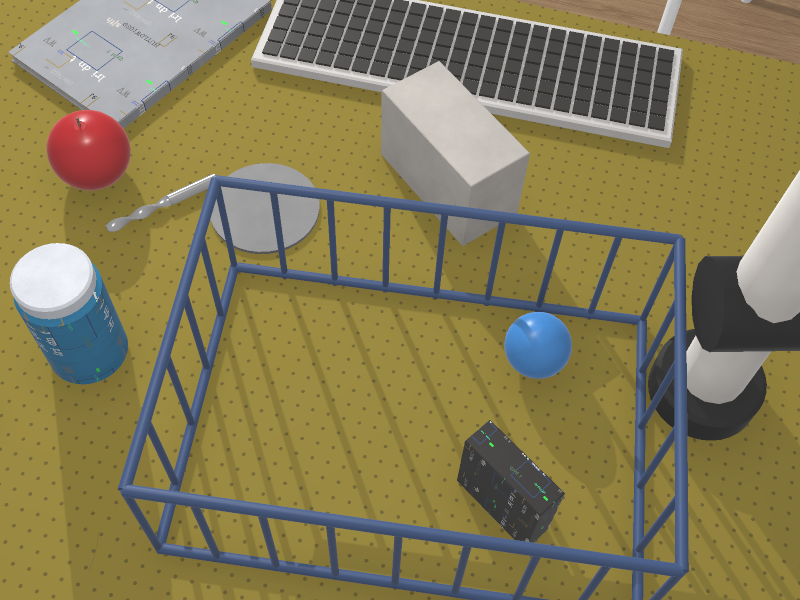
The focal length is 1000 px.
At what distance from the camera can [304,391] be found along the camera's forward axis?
85.0 centimetres

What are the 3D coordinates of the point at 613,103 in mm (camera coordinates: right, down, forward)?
(215, -198, 1004)

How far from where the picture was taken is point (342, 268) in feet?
3.001

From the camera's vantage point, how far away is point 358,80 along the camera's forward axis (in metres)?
1.018

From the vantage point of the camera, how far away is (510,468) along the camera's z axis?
730 mm

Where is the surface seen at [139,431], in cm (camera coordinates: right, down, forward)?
(-17.7, 9.0, 68.0)

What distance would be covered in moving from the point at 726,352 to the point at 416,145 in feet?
1.081

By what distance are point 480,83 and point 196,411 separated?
0.444 meters

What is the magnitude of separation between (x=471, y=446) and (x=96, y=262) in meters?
0.399

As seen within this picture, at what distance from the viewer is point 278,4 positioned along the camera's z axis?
3.508 feet

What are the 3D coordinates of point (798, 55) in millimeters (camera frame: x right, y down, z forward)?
(943, -579, 2364)

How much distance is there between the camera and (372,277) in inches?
35.85

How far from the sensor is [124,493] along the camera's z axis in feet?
2.162

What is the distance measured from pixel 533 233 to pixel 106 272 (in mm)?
395

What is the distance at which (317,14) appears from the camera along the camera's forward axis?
3.474 feet

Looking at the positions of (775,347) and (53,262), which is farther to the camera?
(53,262)

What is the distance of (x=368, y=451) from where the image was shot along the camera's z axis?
0.823 meters

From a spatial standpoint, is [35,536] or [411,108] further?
[411,108]

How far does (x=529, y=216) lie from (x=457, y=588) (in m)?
0.289

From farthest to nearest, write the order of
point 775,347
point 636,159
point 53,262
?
point 636,159 > point 53,262 > point 775,347

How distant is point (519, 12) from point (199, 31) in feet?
1.133

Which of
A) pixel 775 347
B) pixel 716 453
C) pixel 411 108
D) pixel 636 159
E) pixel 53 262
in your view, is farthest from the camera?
pixel 636 159
